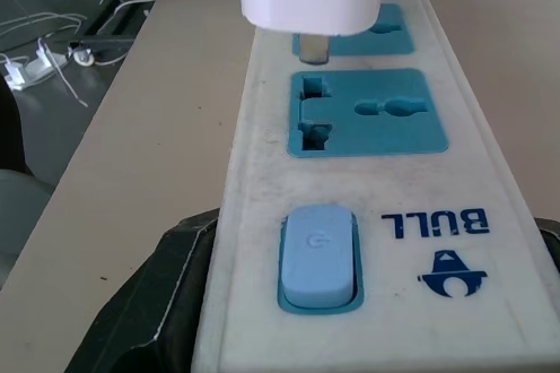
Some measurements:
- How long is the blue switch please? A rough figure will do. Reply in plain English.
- The overall length of the blue switch works out to 17 mm.
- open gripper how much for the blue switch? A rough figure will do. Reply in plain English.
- The real-world width of the blue switch is close to 11 mm.
